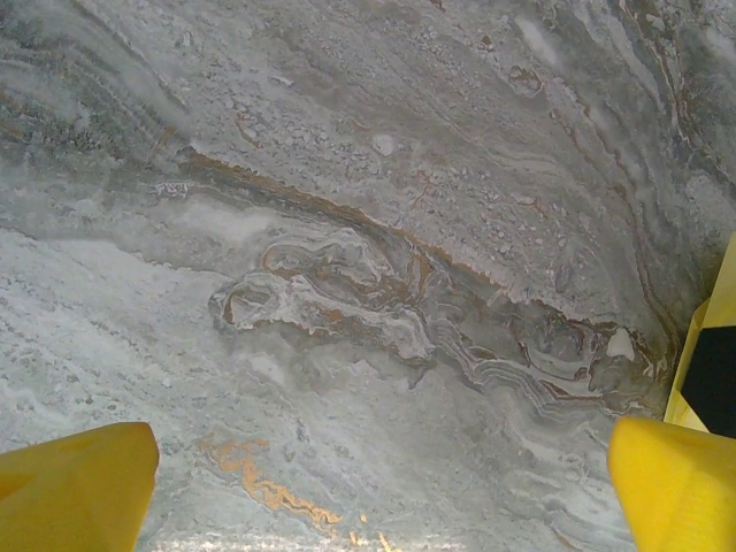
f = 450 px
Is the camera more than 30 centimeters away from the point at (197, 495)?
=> No
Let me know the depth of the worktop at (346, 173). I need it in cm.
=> Roughly 20.9 centimeters.
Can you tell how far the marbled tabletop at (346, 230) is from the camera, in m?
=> 0.208 meters.
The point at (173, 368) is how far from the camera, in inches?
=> About 7.1 inches from the camera.
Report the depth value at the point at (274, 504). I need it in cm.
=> Close to 19.2 centimeters.
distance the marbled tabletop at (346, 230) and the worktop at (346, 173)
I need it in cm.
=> Straight line: 2.7 centimeters.
